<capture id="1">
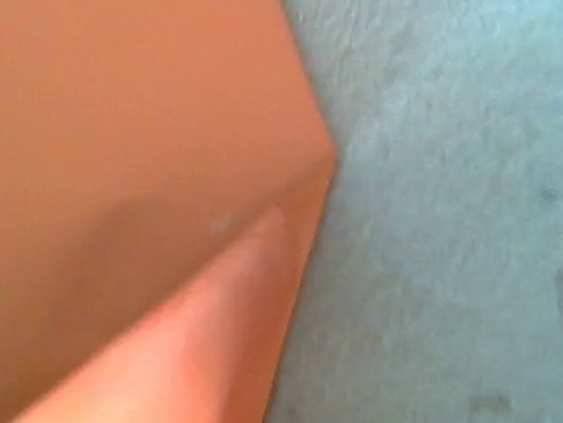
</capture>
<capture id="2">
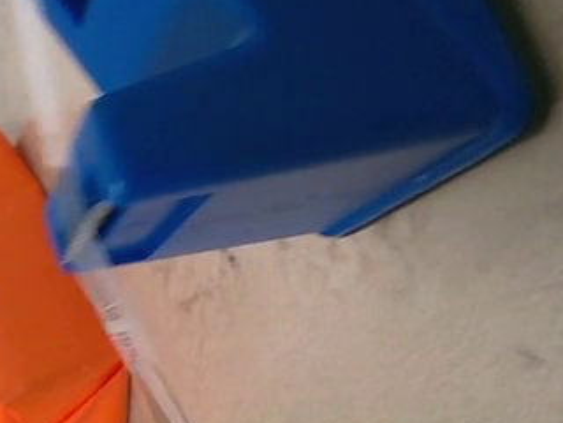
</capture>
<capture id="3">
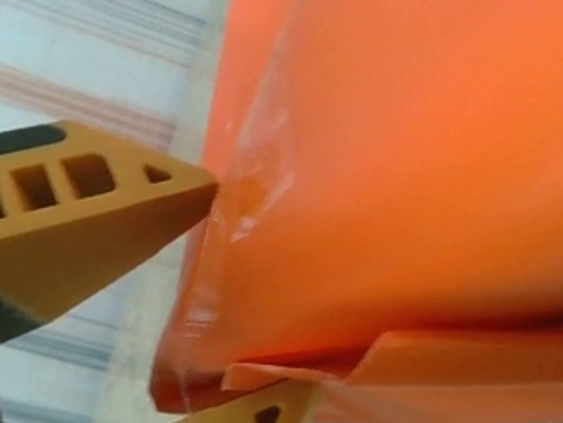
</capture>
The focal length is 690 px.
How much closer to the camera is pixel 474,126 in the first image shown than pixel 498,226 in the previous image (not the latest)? 5.4 cm.
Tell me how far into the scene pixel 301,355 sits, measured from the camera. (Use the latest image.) 10.3 cm.
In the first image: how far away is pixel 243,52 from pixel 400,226 2.5 cm.
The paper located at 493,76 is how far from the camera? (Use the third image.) 6.8 cm.
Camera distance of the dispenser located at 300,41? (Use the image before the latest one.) 9.5 cm.
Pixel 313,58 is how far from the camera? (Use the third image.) 10.2 cm.
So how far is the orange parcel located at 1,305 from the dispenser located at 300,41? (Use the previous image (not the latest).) 28.1 cm.
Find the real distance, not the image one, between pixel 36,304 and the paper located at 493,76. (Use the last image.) 13.0 cm.
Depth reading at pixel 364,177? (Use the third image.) 8.3 cm.
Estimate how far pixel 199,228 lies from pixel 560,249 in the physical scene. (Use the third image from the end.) 3.6 cm.
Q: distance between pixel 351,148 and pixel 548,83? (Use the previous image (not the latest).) 3.5 cm.
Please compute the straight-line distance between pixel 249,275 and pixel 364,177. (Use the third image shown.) 3.4 cm.
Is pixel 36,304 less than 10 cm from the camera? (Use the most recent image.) Nope.
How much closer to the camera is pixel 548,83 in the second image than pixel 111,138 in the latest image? 4.2 cm.
